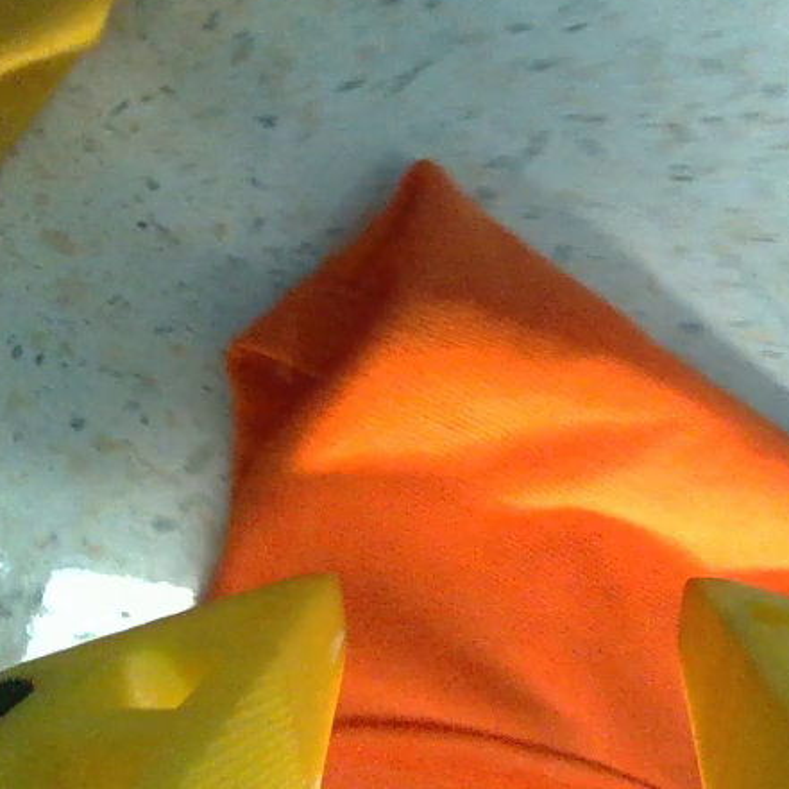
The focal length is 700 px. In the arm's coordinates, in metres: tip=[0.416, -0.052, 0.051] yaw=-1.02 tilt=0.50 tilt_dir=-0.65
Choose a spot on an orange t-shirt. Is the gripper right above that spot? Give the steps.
Orange t-shirt: pixel (521, 519)
Where the gripper would land: (418, 497)
Offset right in the picture: about 0.021 m
Offset up in the picture: about -0.009 m
Picture right, in the arm's axes = (cos(yaw), sin(yaw)) = (cos(-1.02), sin(-1.02)) = (0.523, -0.852)
Picture up, in the arm's axes = (-sin(yaw), cos(yaw)) = (0.852, 0.523)
Move = offset right * picture right + offset up * picture up = 0.021 * (0.523, -0.852) + (-0.009) * (0.852, 0.523) = (0.003, -0.023) m
Goal = tip + move = (0.416, -0.052) + (0.003, -0.023) = (0.419, -0.075) m
Length of the move = sqrt(0.003^2 + (-0.023)^2) = 0.023 m
Lined up (within 0.02 m)? 0.023 >= 0.02, so no
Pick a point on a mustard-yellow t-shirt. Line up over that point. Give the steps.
Mustard-yellow t-shirt: pixel (2, 22)
Where the gripper would land: (418, 497)
Offset right in the picture: about -0.047 m
Offset up in the picture: about 0.074 m
Picture right, in the arm's axes = (cos(yaw), sin(yaw)) = (cos(-1.02), sin(-1.02)) = (0.523, -0.852)
Picture up, in the arm's axes = (-sin(yaw), cos(yaw)) = (0.852, 0.523)
Move = offset right * picture right + offset up * picture up = -0.047 * (0.523, -0.852) + 0.074 * (0.852, 0.523) = (0.038, 0.079) m
Goal = tip + move = (0.416, -0.052) + (0.038, 0.079) = (0.454, 0.027) m
Length of the move = sqrt(0.038^2 + 0.079^2) = 0.088 m
Lined up before the move (within 0.02 m)? 0.088 >= 0.02, so no
